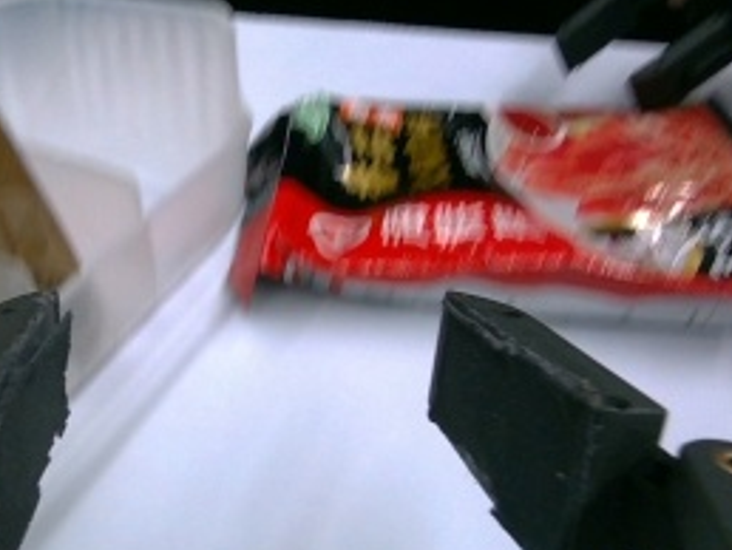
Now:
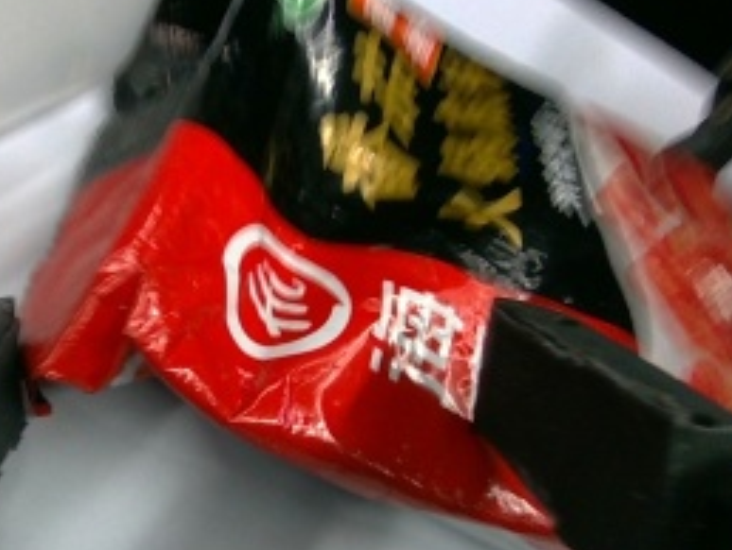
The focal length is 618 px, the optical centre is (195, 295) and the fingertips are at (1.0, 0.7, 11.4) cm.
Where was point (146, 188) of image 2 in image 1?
[269, 219]
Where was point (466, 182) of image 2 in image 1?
[421, 176]
